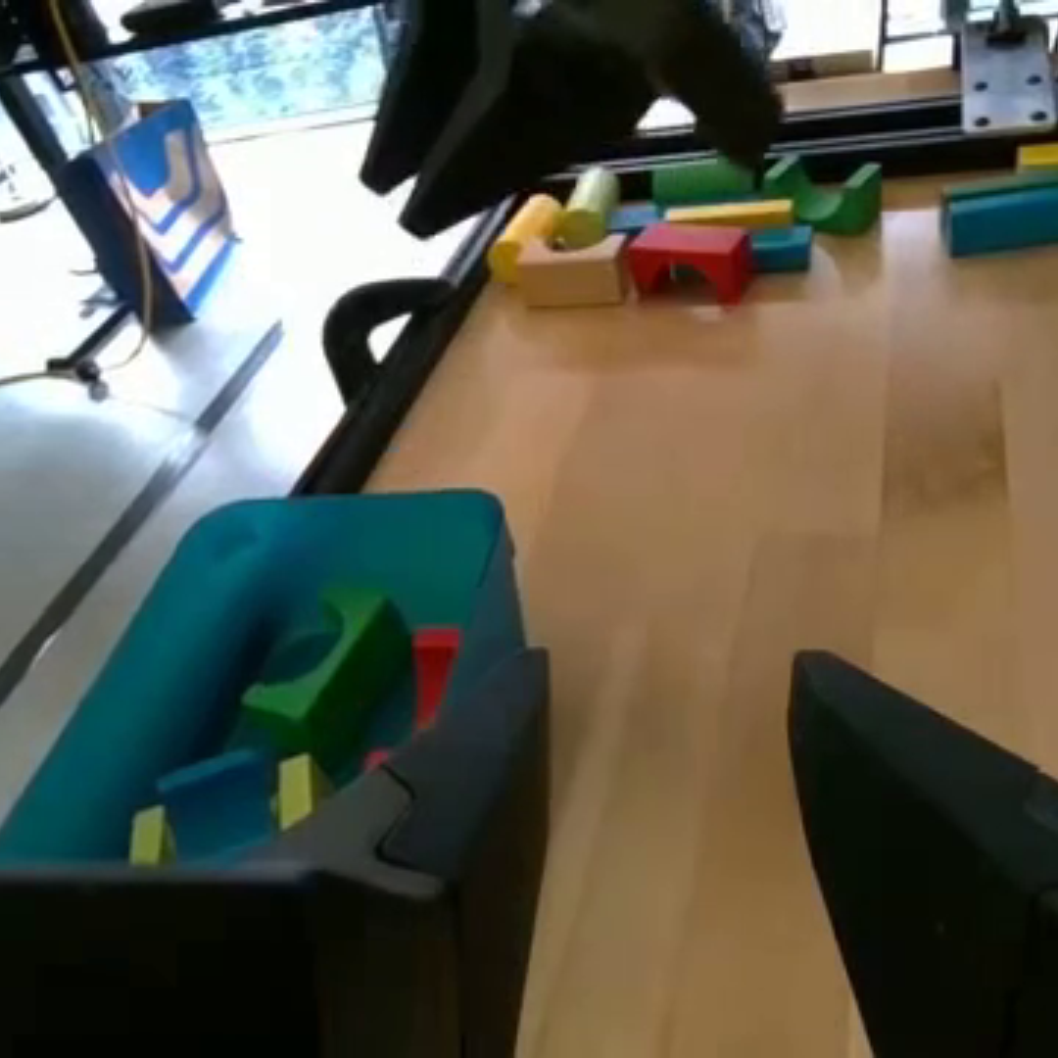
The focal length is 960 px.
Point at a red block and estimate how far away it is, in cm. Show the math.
Position in the image: (706, 248)
Edge pixels: (630, 260), (750, 267)
Size in pixels = sqrt((750 - 630)**2 + (267 - 260)**2) = 120 px
Physical size ~ 6.7 cm
Depth = focal length * physical size / size in pixels = 960 * 6.7 / 120 = 53.6 cm
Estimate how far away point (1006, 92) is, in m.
0.572
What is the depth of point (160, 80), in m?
3.394
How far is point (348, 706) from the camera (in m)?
0.338
